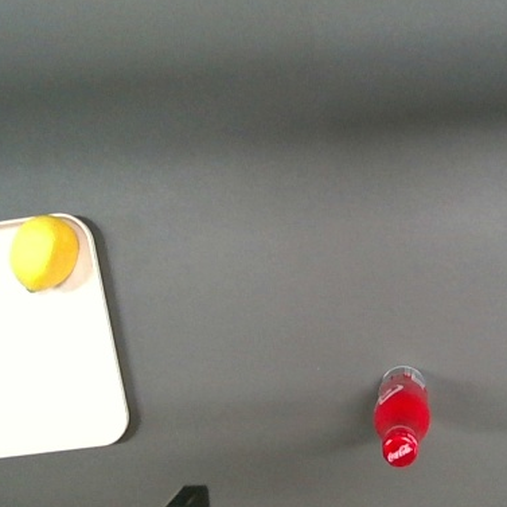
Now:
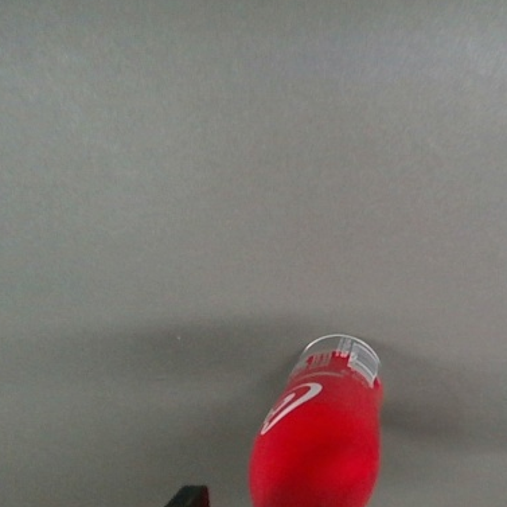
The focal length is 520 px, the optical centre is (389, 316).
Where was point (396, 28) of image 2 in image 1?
[426, 220]
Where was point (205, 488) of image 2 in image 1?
on the gripper
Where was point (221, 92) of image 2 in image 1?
[342, 250]
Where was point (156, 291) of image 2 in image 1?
[305, 347]
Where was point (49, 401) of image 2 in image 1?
[245, 406]
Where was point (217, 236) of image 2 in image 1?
[337, 319]
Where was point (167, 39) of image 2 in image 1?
[317, 227]
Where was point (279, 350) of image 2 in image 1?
[367, 378]
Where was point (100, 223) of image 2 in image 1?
[279, 314]
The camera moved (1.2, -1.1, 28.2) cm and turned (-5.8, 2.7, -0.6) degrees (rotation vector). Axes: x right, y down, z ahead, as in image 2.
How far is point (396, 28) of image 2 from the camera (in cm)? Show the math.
Same point in image 1: (426, 220)
Lens distortion: small
Without the rotation = (426, 220) rotated by (5.8, -2.7, 0.6) degrees = (403, 165)
Disparity in y = 165 - 28 = 137 px
Pixels from centre = 165 - 316 = -151 px
Depth = (focal length · move down - pixels from centre · move ahead) / disparity = (520 · (-1.1) - (-151) · 28.2) / 137 = (-572 - (-4258.2)) / 137 = 3686.2 / 137 = 26.9 cm
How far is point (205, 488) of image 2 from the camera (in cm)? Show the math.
Same point in image 1: it moves with the camera, so can't triangulate
Depth ≈ 13.9 cm
